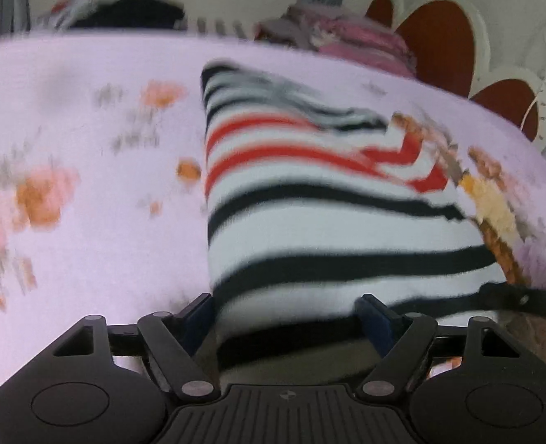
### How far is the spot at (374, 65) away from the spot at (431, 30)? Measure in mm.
594

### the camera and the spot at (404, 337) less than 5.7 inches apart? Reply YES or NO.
YES

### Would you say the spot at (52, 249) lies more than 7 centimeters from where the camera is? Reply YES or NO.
YES

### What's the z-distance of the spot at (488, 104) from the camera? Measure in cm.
92.5

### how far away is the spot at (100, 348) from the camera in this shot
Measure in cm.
7.1

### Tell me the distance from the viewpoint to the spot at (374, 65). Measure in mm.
934

